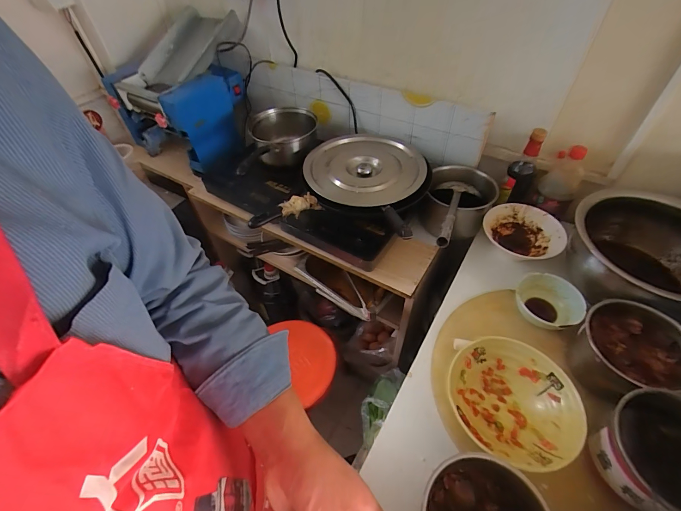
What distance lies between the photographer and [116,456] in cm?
18.9

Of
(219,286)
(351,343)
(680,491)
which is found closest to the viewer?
(219,286)

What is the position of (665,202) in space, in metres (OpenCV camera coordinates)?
(0.626, -0.103, 0.637)

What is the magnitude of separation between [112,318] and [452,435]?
0.52m

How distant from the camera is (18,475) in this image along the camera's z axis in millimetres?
146

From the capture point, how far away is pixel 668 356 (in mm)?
507

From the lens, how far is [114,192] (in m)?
0.23

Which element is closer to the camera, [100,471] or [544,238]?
[100,471]

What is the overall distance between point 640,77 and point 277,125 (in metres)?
0.80

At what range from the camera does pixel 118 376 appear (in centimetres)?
19.2

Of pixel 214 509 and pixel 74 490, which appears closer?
pixel 74 490

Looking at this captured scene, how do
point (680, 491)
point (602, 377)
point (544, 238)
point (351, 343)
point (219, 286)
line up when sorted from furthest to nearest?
1. point (351, 343)
2. point (544, 238)
3. point (602, 377)
4. point (680, 491)
5. point (219, 286)

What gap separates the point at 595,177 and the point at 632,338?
1.164ft

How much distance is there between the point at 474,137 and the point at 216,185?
674mm

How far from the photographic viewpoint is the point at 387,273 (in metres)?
0.76

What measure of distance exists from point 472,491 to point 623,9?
798 millimetres

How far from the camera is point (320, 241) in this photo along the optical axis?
765 mm

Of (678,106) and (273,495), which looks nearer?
(273,495)

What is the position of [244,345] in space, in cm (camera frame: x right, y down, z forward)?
(-9.6, 9.0, 32.9)

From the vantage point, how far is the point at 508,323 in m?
0.65

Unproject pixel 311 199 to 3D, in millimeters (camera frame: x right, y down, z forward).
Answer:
(-62, -119, 706)

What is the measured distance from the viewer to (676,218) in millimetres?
637

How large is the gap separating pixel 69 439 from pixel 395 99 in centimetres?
83.6
